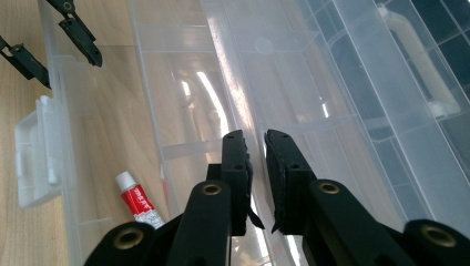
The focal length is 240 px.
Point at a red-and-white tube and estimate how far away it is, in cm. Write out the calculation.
Position in the image: (135, 201)
Edges: (129, 207), (146, 196)
Apparent size = √((146 - 129)² + (207 - 196)²) = 20 px
Actual size ≈ 1.9 cm
Depth = focal length × actual size / apparent size = 240 × 1.9 / 20 = 22.8 cm
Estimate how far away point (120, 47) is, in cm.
30.6
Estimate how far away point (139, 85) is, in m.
0.297
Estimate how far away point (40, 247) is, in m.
0.209
